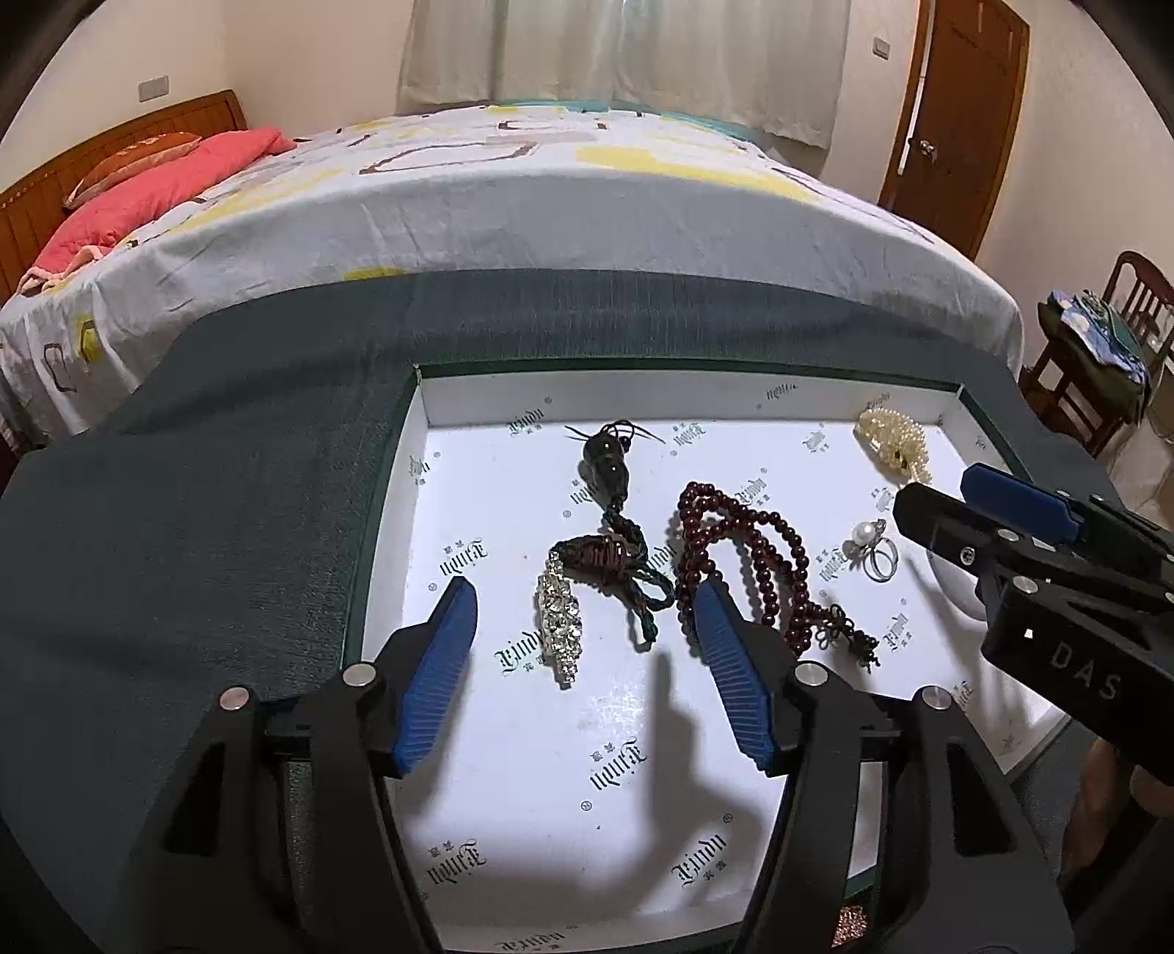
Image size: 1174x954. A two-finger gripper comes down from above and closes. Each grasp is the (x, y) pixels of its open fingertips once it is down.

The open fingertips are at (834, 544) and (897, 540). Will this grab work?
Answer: Yes

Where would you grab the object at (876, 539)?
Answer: [[856, 512], [877, 570]]

